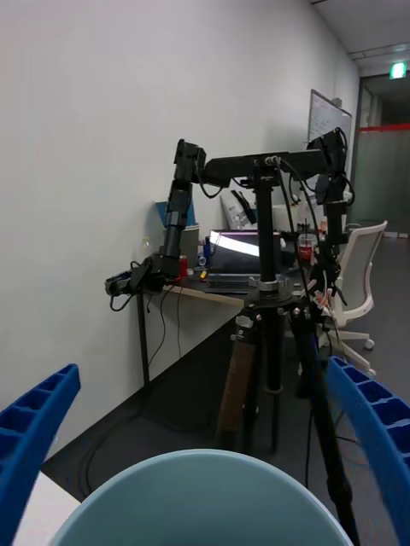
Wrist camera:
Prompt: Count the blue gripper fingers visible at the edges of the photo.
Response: There are two blue gripper fingers.

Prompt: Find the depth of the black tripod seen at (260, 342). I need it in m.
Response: Close to 0.70 m.

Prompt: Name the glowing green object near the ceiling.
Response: An exit sign

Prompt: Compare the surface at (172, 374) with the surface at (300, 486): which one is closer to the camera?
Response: The surface at (300, 486), I think.

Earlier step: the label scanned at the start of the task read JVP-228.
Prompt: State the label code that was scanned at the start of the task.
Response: JVP-228

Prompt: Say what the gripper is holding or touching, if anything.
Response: Nothing clearly held; a light blue round container is between the fingers

